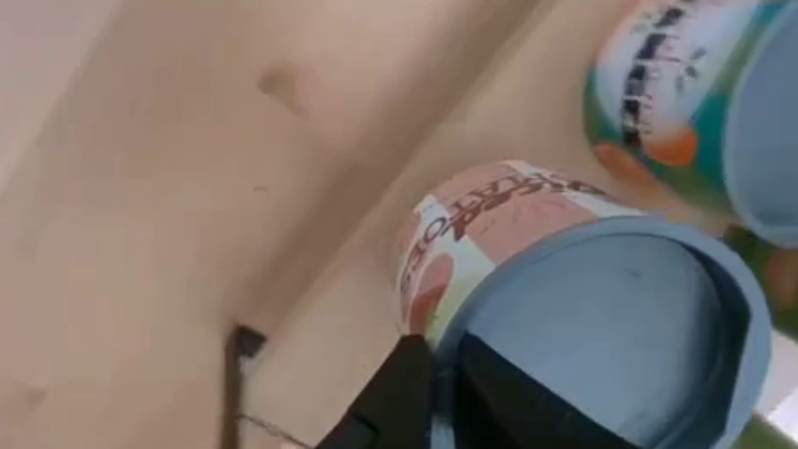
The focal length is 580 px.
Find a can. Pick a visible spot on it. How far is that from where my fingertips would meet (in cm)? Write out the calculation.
Where the fingertips would meet: at (434, 370), depth ≈ 10.9 cm
Can: at (613, 300), depth ≈ 11.8 cm
Ahead = object depth - fingertip depth = 11.8 - 10.9 = 0.9 cm
Right of the fingertips ≈ 3.8 cm
Down from the fingertips ≈ -1.3 cm
Total distance = √(ahead² + right² + down²) = √(0.9² + 3.8² + (-1.3)²) = 4.1 cm
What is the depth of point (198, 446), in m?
0.247
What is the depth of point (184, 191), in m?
0.210
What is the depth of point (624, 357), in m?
0.122
